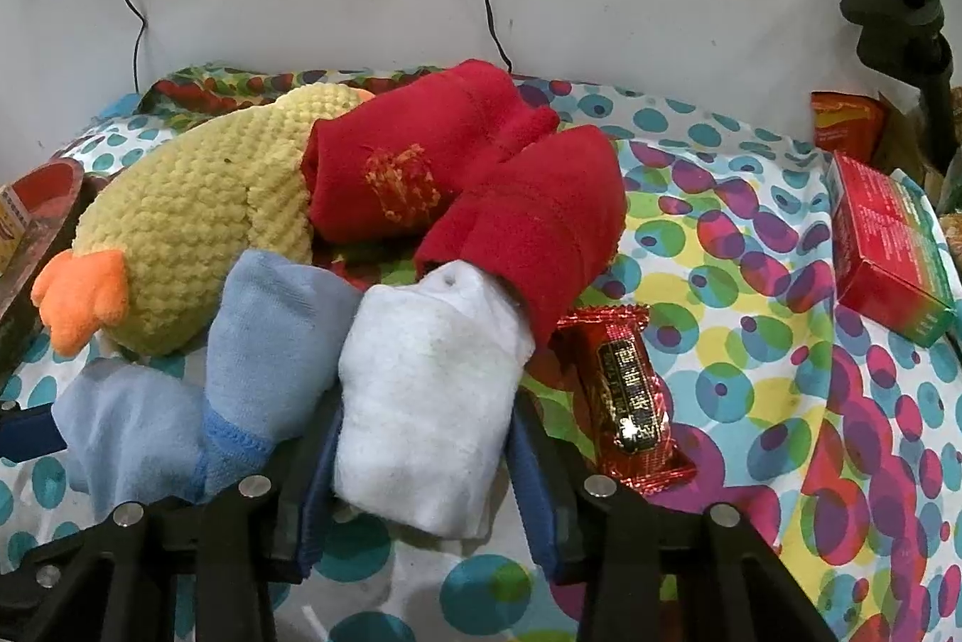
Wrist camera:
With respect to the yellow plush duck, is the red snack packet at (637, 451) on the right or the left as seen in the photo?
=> Right
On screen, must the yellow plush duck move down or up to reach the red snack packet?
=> Down
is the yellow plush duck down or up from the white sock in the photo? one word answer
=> Up
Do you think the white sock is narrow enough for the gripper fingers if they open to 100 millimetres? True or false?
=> True
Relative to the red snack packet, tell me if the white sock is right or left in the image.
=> Left
